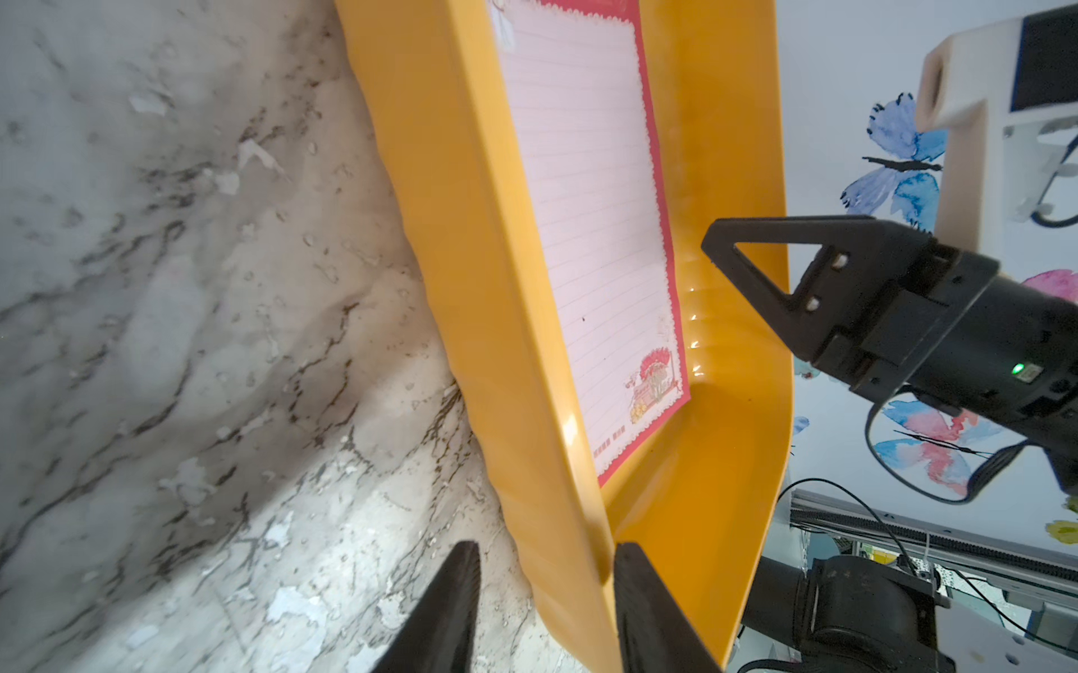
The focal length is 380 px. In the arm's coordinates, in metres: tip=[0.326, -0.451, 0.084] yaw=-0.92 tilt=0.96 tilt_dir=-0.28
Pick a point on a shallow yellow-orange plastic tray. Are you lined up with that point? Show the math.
Shallow yellow-orange plastic tray: at (686, 498)
Spot straight below the gripper: (416, 498)
Offset right in the image ≈ 0.179 m
Offset up in the image ≈ -0.039 m
Image right, in the arm's axes = (cos(yaw), sin(yaw)) = (cos(-0.92), sin(-0.92)) = (0.606, -0.796)
Image up, in the arm's axes = (-sin(yaw), cos(yaw)) = (0.796, 0.606)
Move = offset right * image right + offset up * image up = 0.179 * (0.606, -0.796) + (-0.039) * (0.796, 0.606) = (0.077, -0.166) m
Target = tip + move = (0.326, -0.451) + (0.077, -0.166) = (0.403, -0.617) m
Length of the move = sqrt(0.077^2 + (-0.166)^2) = 0.183 m
Lined up (within 0.02 m)? 0.183 >= 0.02, so no
